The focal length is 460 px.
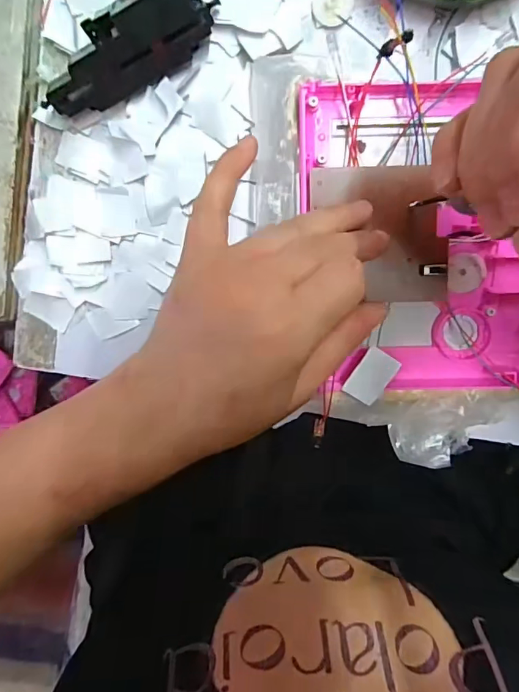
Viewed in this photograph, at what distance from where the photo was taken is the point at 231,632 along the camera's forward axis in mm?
205

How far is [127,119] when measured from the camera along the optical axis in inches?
10.08

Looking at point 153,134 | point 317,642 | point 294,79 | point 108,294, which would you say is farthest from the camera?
point 108,294

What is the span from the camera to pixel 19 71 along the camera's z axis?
247 millimetres

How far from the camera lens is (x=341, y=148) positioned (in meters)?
0.238

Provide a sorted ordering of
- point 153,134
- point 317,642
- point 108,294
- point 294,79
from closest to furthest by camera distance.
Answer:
1. point 317,642
2. point 294,79
3. point 153,134
4. point 108,294

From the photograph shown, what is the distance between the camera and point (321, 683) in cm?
19.1

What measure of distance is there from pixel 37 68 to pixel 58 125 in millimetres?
32

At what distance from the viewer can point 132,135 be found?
0.830 feet

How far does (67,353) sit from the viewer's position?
30.2cm

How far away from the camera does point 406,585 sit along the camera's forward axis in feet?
0.747

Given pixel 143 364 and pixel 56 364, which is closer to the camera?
pixel 143 364

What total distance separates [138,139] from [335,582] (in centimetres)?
25.2

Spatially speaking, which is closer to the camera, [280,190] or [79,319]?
[280,190]

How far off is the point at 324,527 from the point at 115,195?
25.1 cm

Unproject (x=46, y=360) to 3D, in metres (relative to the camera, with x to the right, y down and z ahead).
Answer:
(-0.138, 0.008, 0.304)

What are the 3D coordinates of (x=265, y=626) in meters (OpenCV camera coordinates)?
(0.003, 0.117, 0.204)

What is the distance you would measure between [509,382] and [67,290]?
0.264 metres

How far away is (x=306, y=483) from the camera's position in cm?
32.6

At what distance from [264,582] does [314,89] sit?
0.804ft

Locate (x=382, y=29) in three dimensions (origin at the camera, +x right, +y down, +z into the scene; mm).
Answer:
(72, -185, 250)

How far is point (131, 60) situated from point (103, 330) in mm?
159

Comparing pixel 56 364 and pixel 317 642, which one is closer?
pixel 317 642
